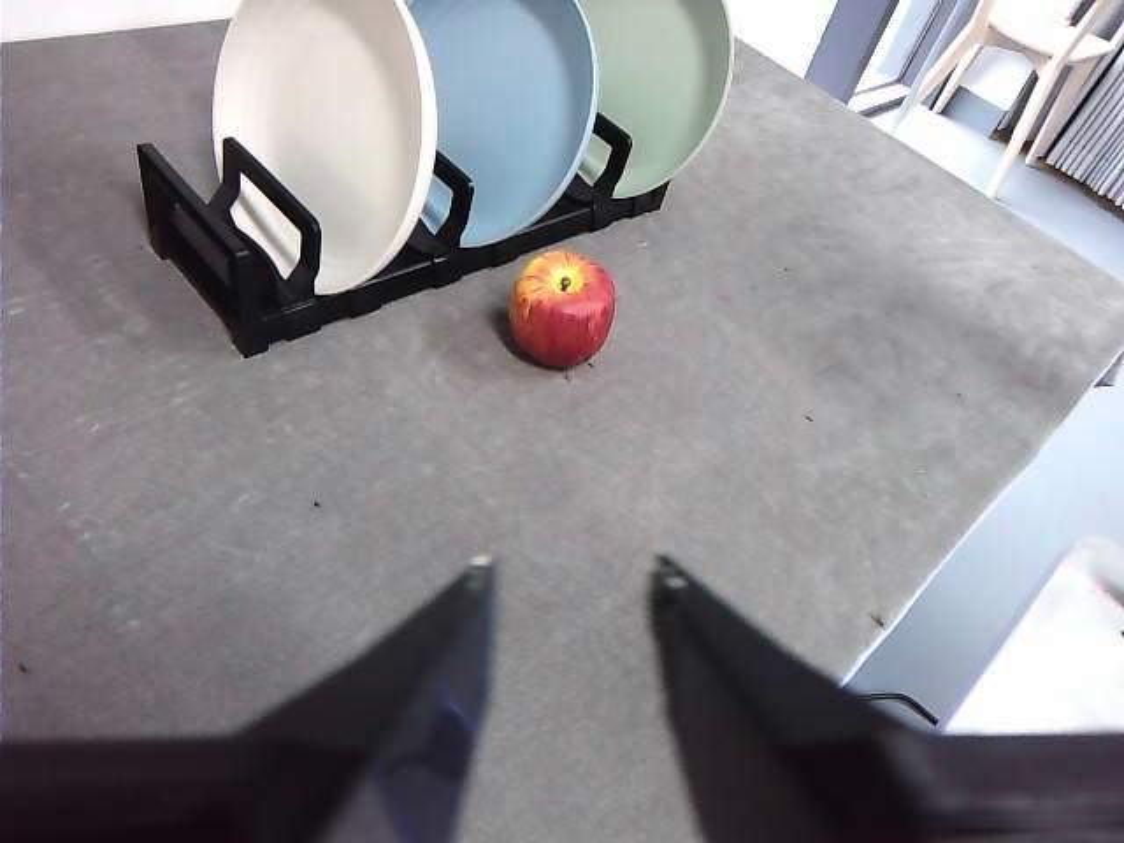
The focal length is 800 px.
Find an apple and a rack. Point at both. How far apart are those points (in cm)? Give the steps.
Apple: pixel (564, 294), depth ~ 51.2 cm
Rack: pixel (264, 306), depth ~ 48.8 cm
Gap in the image plane ~ 18.3 cm
Depth gap = 51.2 - 48.8 = 2.4 cm
Straight-line distance = sqrt(gap in the image plane**2 + depth gap**2) = sqrt(18.3**2 + 2.4**2) = 18.5 cm
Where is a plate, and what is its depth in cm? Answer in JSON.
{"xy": [325, 95], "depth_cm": 50.8}
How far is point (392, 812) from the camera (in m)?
0.083
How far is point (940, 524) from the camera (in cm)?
54.5
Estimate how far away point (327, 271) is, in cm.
50.8
